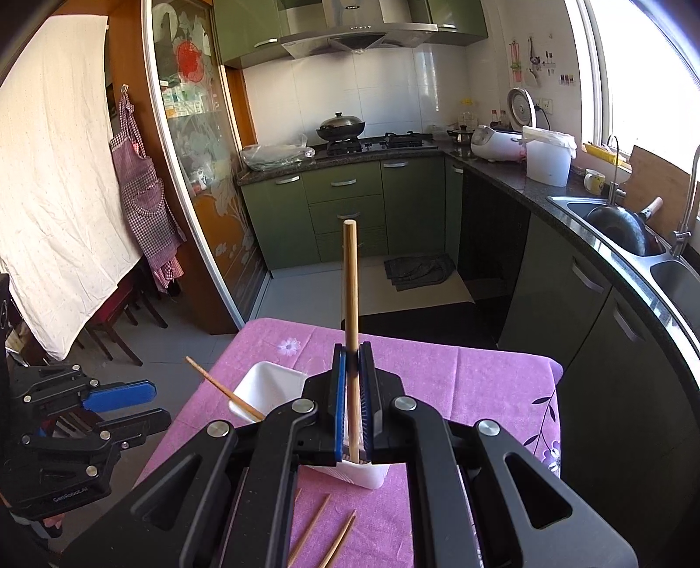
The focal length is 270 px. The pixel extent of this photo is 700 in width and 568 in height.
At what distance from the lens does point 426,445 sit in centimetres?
6.0

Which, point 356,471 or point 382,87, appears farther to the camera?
point 382,87

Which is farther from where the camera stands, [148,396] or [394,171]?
[394,171]

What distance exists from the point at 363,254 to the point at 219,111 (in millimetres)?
1386

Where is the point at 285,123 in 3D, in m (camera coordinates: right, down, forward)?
(-0.472, -1.250, 1.734)

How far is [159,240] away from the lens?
3.398 ft

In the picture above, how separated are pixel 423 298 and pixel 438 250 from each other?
45.2cm

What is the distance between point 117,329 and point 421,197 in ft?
9.03

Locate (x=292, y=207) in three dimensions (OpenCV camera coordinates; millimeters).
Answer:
(-347, -511, 1621)

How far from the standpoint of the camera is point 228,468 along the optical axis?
6.1 centimetres

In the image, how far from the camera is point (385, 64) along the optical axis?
1.47 metres

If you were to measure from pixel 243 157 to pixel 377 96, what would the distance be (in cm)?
107.5

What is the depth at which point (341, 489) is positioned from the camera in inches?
10.45

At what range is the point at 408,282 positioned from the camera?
171.9 centimetres

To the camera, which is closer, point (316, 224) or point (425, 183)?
point (425, 183)

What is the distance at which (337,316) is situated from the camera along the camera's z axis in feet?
5.16

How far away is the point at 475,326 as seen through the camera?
1.31 meters
